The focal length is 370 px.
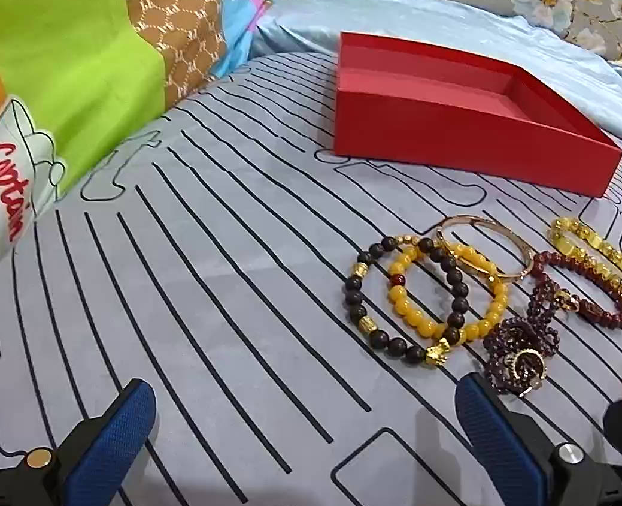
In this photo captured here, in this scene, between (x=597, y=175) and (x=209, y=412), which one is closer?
(x=209, y=412)

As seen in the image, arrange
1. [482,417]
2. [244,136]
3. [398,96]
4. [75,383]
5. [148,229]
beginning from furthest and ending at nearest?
[244,136] → [398,96] → [148,229] → [75,383] → [482,417]

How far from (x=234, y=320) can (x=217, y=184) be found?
103 millimetres

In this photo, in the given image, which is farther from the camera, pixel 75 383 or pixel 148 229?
pixel 148 229

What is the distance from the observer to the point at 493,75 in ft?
1.304

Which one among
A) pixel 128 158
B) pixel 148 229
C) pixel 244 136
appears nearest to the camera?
pixel 148 229

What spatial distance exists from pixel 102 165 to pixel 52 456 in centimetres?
23.9

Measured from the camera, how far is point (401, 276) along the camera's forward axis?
6.71 inches

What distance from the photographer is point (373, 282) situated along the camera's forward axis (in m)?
0.175

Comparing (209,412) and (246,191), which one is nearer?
(209,412)

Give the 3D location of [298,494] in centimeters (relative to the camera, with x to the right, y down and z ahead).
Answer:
(-0.4, 8.0, 10.4)

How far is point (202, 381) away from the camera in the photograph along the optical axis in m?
0.133

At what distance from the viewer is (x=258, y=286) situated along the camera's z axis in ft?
0.552

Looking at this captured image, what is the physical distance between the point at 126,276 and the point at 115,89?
0.630 feet

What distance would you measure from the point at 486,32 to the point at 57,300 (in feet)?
2.999

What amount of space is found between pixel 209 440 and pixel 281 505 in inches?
1.37

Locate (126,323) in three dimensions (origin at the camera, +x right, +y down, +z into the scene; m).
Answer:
(-0.082, 0.031, 0.148)

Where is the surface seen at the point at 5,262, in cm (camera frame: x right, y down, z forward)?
(-18.4, 0.3, 16.6)

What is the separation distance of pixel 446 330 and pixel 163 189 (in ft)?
0.595

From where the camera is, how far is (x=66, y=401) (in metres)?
0.117

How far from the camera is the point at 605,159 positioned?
21.8cm

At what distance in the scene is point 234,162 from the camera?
24.4cm

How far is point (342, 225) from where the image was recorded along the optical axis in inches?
7.91
